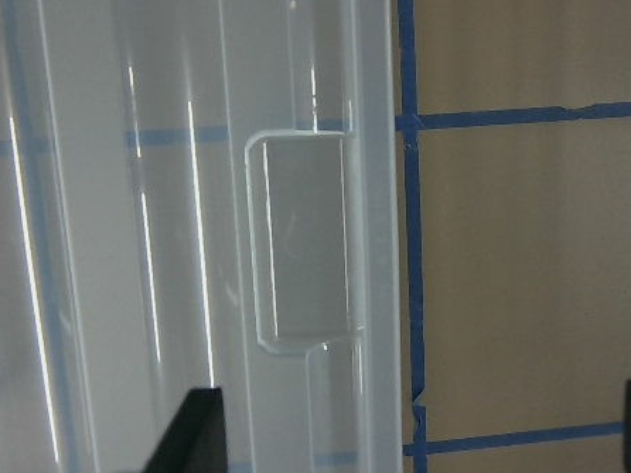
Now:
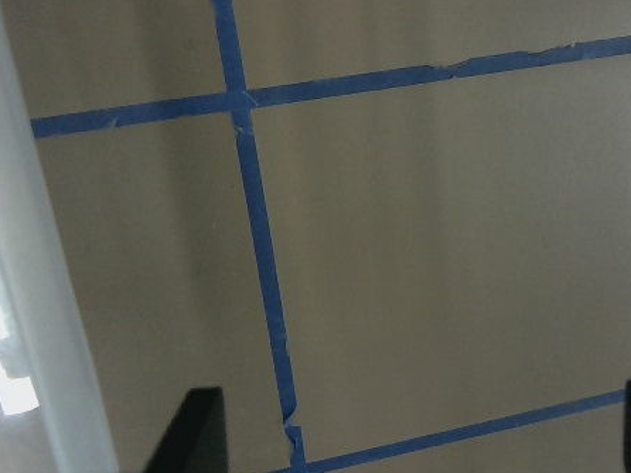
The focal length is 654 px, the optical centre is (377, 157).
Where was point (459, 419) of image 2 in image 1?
[560, 420]
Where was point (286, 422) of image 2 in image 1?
[414, 401]
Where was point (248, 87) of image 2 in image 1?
[419, 112]
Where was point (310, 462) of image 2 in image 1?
[430, 441]
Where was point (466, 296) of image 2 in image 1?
[575, 306]
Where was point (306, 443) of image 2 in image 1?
[428, 423]
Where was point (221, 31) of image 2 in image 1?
[404, 68]
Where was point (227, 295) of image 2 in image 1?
hidden
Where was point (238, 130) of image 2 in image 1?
[407, 147]
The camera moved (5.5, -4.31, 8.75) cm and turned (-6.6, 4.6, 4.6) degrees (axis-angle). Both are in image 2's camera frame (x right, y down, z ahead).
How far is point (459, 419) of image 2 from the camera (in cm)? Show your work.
Same point in image 1: (560, 420)
Lens distortion: small
Corrected for the turn = (560, 420) rotated by (6.6, -4.6, -4.6) degrees = (515, 320)
Shift in y = 320 - 419 = -99 px
Pixels from centre = 320 - 157 = 163 px
Depth = (focal length * move down - pixels from centre * move ahead) / shift = (654 * (-4.31) - 163 * 8.75) / (-99) = (-2818.74 - 1426.25) / (-99) = -4244.99 / (-99) = 42.9 cm
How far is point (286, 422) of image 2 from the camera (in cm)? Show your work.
Same point in image 1: (414, 401)
Lens distortion: small
Corrected for the turn = (414, 401) rotated by (6.6, -4.6, -4.6) degrees = (377, 316)
Shift in y = 316 - 422 = -106 px
Pixels from centre = 316 - 157 = 159 px
Depth = (focal length * move down - pixels from centre * move ahead) / shift = (654 * (-4.31) - 159 * 8.75) / (-106) = (-2818.74 - 1391.25) / (-106) = -4209.99 / (-106) = 39.7 cm
